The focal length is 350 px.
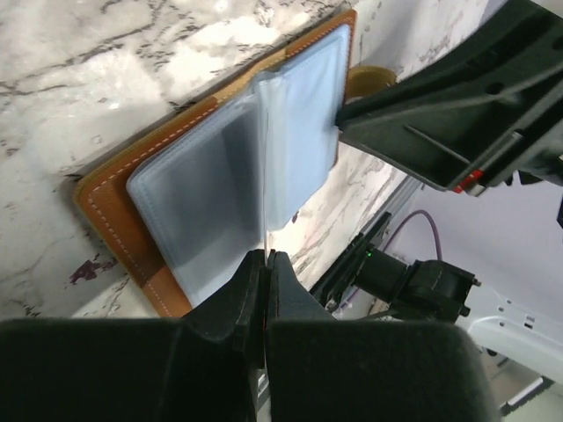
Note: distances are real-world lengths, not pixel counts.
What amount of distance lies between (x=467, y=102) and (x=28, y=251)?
0.200 meters

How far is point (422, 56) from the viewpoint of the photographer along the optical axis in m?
0.332

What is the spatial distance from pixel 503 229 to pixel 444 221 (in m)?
0.109

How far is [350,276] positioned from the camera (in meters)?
0.477

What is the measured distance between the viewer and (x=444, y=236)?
751 millimetres

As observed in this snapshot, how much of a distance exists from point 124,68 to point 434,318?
1.382 ft

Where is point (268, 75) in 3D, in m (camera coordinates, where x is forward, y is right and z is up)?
(0.139, -0.006, 0.057)

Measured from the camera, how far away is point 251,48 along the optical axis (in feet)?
0.443

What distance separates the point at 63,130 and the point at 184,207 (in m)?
0.048

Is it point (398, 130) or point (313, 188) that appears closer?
point (398, 130)

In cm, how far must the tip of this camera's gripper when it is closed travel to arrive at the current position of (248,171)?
4.0

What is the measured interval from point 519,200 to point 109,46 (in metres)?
0.708

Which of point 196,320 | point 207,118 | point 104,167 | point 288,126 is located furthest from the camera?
point 288,126

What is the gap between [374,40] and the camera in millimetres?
225

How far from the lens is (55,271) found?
0.108m

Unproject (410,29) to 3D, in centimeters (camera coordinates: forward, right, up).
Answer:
(27.1, 10.0, 14.7)

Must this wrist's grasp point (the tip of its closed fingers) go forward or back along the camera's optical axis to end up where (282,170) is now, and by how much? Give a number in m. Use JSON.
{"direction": "forward", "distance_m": 0.026}

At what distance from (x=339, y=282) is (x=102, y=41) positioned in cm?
40.3

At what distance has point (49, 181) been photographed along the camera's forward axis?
0.307 ft

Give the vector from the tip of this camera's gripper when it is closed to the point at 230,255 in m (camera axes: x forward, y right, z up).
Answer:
(0.024, -0.020, -0.001)

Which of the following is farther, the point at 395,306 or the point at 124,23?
the point at 395,306

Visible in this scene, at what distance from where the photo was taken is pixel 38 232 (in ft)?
0.319

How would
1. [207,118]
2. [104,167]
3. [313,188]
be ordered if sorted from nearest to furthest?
[104,167] < [207,118] < [313,188]

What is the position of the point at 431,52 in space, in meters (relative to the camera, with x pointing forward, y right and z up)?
(0.350, 0.151, 0.167)

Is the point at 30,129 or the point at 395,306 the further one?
the point at 395,306

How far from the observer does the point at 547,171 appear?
0.235m

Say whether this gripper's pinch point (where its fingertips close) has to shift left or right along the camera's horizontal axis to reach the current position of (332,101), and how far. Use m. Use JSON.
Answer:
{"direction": "right", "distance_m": 0.033}
